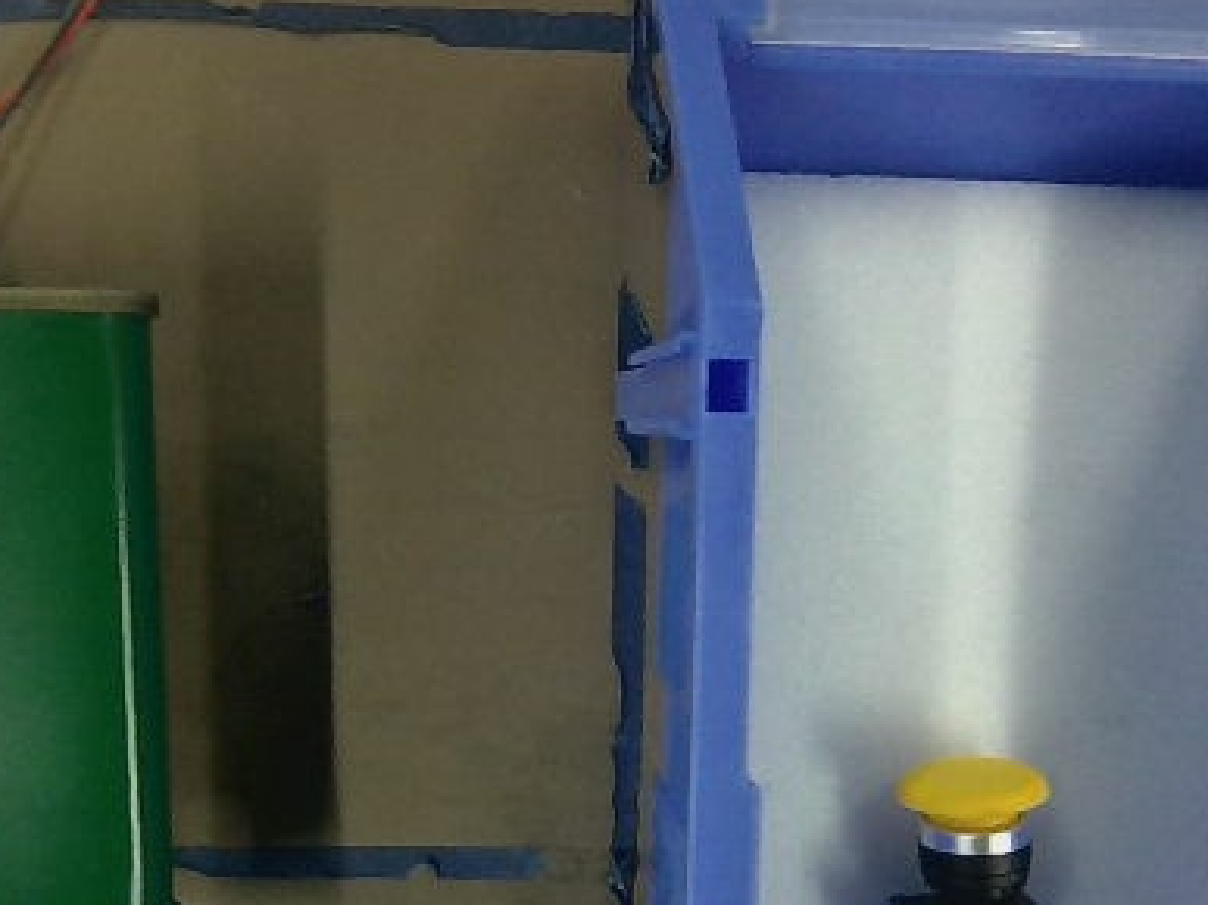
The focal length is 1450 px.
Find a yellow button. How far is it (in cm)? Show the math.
Location: (975, 794)
Edge pixels: (900, 794), (1050, 794)
Span in pixels = 1050 - 900 = 150 px
Actual span ≈ 3.8 cm
Distance from the camera = focal length * actual span / span in pixels = 1450 * 3.8 / 150 = 36.7 cm
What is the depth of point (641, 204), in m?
0.41
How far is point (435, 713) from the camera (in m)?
0.43
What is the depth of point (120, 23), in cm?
39.9
